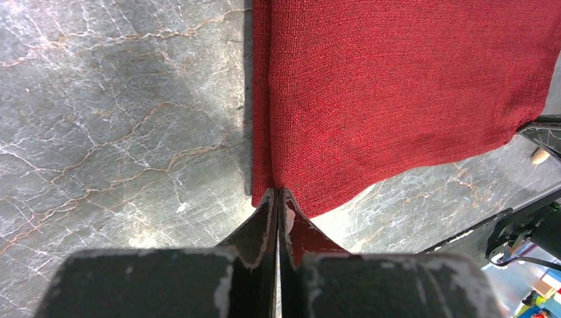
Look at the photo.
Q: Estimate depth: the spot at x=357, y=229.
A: roughly 241mm
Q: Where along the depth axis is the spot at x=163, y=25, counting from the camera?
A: roughly 111mm
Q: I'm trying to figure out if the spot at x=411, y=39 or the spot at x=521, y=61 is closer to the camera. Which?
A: the spot at x=411, y=39
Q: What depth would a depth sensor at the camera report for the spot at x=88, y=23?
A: roughly 101mm
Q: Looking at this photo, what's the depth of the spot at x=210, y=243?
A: roughly 177mm
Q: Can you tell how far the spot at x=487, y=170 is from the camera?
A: roughly 293mm
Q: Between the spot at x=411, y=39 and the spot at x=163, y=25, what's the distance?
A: roughly 127mm
